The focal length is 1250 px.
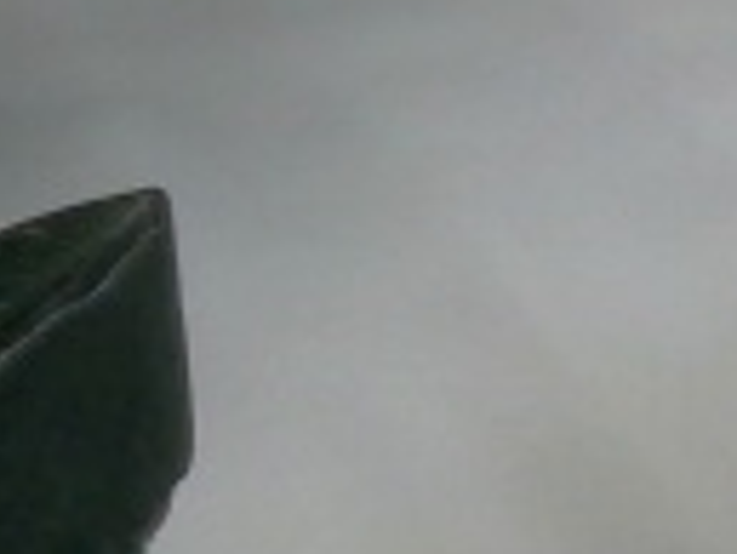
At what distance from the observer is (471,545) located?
23.5 centimetres

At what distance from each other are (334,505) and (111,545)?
166 millimetres

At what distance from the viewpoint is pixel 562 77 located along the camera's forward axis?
12.00 inches

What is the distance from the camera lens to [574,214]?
0.277 meters

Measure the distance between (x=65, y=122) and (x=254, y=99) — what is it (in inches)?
1.92

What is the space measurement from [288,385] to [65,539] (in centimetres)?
19.0

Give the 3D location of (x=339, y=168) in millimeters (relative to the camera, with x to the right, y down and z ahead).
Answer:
(-6, -26, 305)

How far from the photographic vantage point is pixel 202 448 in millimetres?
265

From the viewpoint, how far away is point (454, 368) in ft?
0.854

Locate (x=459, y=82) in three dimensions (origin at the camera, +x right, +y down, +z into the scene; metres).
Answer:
(0.023, -0.049, 0.312)

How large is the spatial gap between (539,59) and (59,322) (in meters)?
0.248

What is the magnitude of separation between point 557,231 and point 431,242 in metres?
0.028

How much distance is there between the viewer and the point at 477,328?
0.265 metres

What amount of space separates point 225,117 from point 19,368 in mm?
256

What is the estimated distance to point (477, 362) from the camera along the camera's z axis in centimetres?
25.9

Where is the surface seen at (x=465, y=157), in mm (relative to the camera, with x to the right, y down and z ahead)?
(24, -29, 296)

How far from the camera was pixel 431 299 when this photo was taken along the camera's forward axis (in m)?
0.272

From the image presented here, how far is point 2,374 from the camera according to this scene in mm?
72
